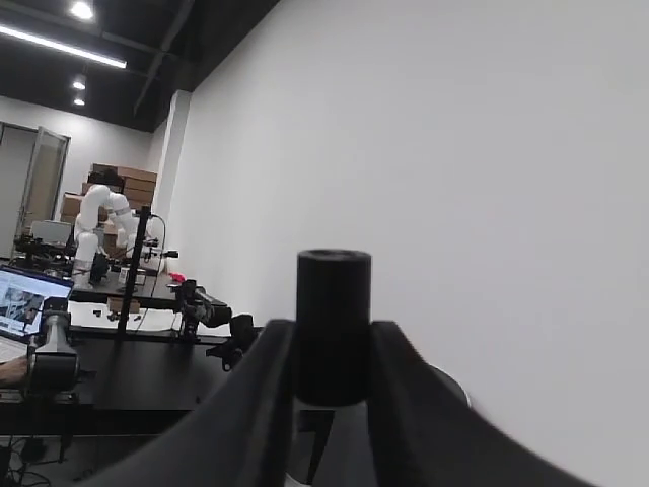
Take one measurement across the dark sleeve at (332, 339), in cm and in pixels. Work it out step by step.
True size ≈ 3.5 cm
Opposite edges: (331, 406), (334, 250)
Size in pixels = √((334 - 331)² + (406 - 250)²) = 156 px
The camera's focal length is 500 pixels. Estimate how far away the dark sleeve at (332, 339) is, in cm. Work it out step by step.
Distance from the camera = focal length × true size / size in pixels = 500 × 3.5 / 156 = 11.2 cm
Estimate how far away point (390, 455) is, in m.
0.089
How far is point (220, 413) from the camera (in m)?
0.077
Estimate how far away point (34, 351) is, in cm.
106.5
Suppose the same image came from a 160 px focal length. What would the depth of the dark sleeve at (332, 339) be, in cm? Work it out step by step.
Distance from the camera = focal length × true size / size in pixels = 160 × 3.5 / 156 = 3.6 cm
